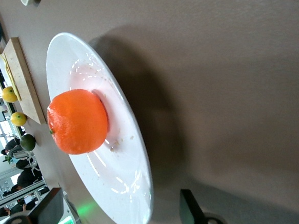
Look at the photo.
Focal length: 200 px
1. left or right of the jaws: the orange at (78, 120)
In this image, the orange at (78, 120) sits on the gripper's left.
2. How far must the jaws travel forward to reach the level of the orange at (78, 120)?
The gripper's remaining advance to be level with the orange at (78, 120) is 1.3 inches.
